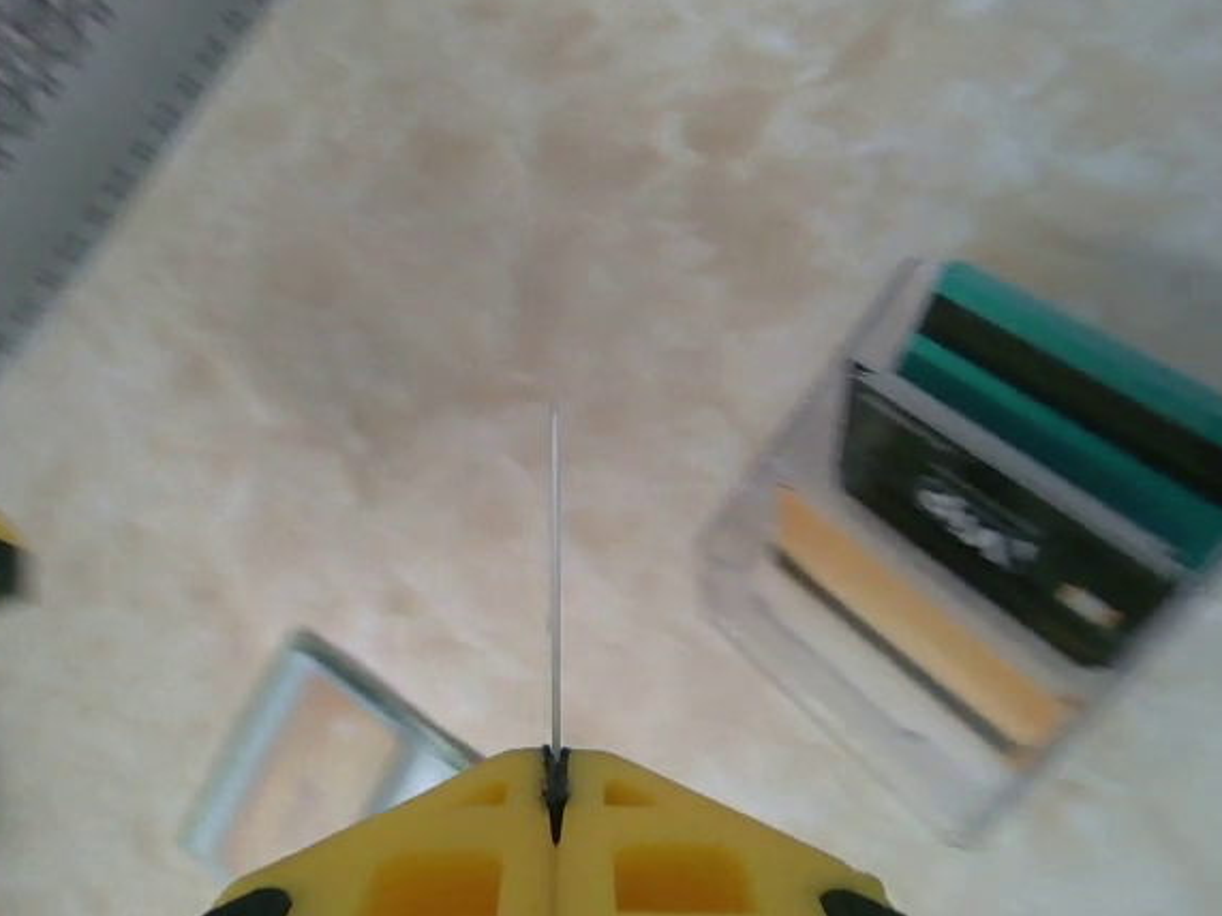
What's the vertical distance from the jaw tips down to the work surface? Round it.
19 centimetres
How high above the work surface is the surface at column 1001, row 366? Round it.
6 centimetres
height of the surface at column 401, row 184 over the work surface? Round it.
0 centimetres
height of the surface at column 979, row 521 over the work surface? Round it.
5 centimetres
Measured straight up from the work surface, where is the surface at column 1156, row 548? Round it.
7 centimetres
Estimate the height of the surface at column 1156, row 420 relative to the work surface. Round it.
7 centimetres
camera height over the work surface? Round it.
28 centimetres
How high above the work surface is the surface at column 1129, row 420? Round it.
6 centimetres
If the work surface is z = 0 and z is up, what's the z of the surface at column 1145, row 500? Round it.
6 centimetres
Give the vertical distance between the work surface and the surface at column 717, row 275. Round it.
0 centimetres
